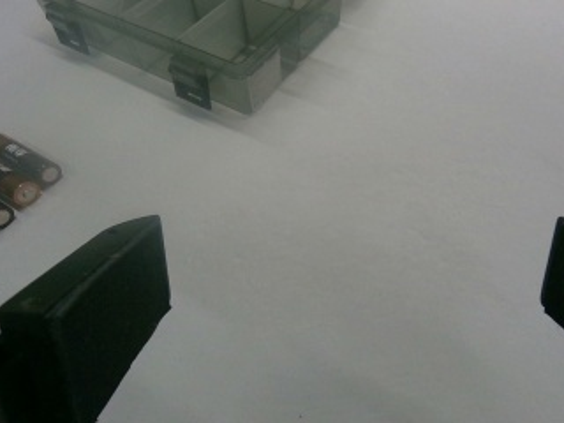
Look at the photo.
Estimate how far pixel (85, 178) lies from the batteries near (0, 180) in the physical scene. Reply in plain English.
Answer: The distance from the batteries near (0, 180) to pixel (85, 178) is 1.6 inches.
What is the distance between the camera and pixel (416, 402)? Reply in plain English.
Answer: The depth at pixel (416, 402) is 6.2 inches.
